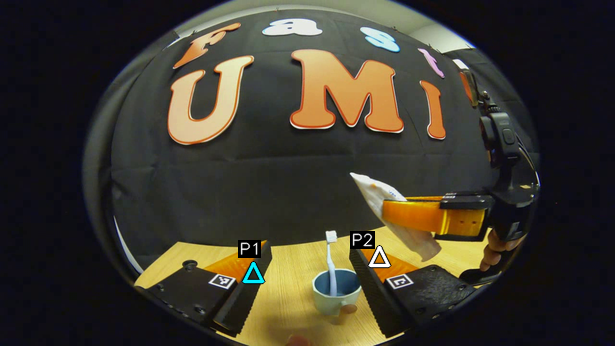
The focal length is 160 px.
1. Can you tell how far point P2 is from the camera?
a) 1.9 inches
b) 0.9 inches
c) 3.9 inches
c
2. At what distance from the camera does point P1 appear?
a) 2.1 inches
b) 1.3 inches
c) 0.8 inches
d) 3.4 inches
d
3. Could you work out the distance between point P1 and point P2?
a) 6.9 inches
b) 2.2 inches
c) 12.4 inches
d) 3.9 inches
d
